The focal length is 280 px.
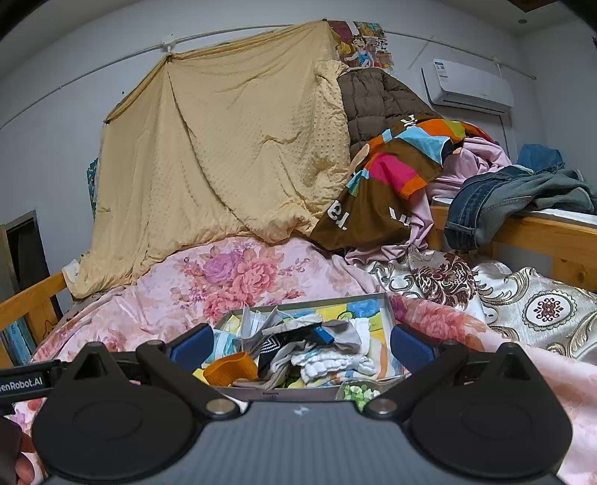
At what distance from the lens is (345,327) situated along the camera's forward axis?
393mm

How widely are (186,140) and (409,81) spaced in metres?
1.356

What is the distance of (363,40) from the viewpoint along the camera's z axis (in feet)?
4.091

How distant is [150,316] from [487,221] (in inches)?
31.40

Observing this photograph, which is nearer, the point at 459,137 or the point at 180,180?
the point at 459,137

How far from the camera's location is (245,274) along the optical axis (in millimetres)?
808

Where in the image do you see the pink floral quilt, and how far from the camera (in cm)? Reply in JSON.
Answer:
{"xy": [179, 295], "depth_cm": 74.8}

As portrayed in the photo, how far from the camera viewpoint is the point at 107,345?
42.9cm

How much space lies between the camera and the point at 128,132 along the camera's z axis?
1.078m

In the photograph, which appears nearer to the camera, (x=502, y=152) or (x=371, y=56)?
(x=502, y=152)

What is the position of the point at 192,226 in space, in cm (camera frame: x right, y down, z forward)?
(-38.4, -11.4, 91.3)

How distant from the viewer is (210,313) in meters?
0.702

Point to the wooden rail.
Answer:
(541, 231)

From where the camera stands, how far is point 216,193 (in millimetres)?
1011

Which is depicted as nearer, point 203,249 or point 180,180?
point 203,249

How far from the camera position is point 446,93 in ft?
4.174

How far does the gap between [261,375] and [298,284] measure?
0.404 m

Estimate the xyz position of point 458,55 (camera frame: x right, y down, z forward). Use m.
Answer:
(1.161, -1.516, 1.386)

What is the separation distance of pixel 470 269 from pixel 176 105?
1.344 meters
